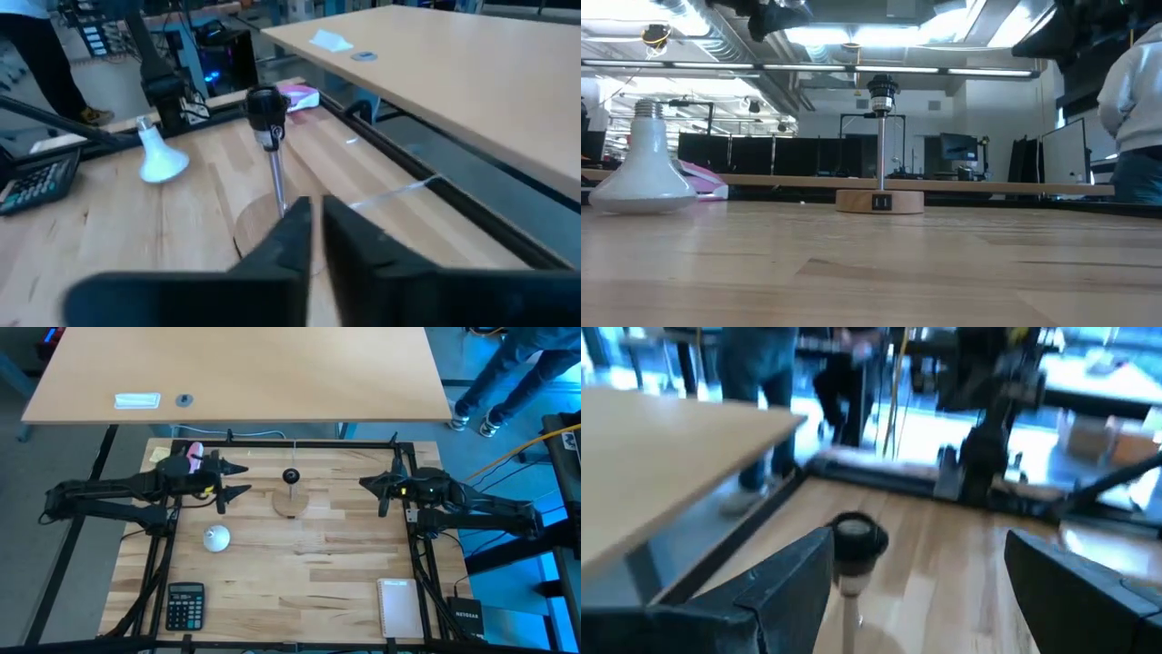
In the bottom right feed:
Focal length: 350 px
**Question:** Does the extended centerline of the gripper come within 4.9 cm of the socket near (857,539)? Reply YES or NO.
**Answer:** NO.

**Question:** How far forward must the end effector still travel before its fingertips draw level with the socket near (857,539)? I need it in cm.
**Answer:** 12.0

